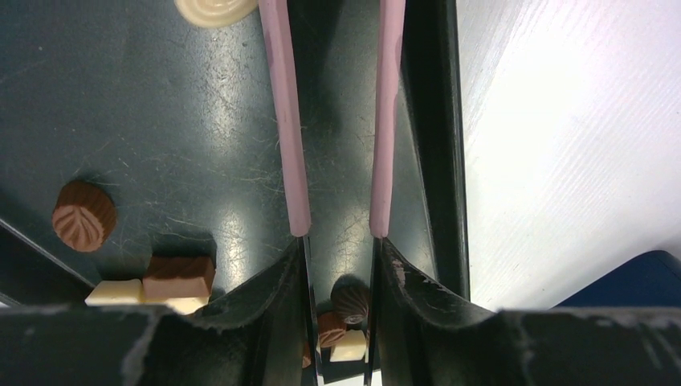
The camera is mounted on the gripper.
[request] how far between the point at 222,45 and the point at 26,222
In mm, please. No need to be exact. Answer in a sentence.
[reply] It comes to 141mm.
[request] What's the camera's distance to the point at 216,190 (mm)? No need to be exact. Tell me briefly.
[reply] Approximately 179mm.
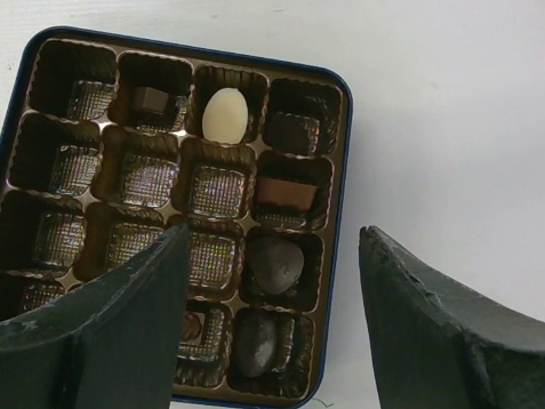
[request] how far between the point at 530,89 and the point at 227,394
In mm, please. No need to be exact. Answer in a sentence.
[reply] It comes to 288mm.
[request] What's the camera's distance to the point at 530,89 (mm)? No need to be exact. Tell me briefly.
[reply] Approximately 345mm.
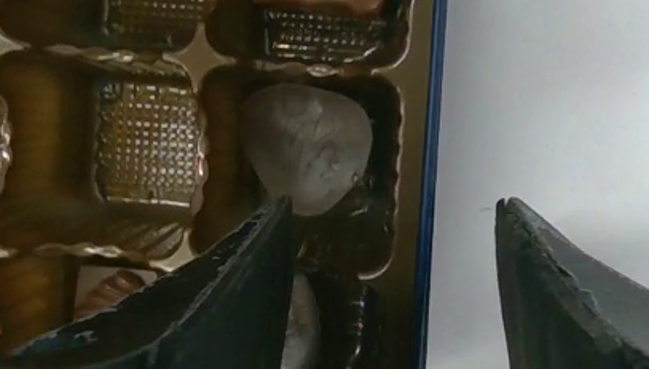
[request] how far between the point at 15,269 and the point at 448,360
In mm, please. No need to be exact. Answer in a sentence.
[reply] It comes to 113mm.
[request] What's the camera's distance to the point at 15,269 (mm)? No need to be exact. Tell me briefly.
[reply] Approximately 154mm.
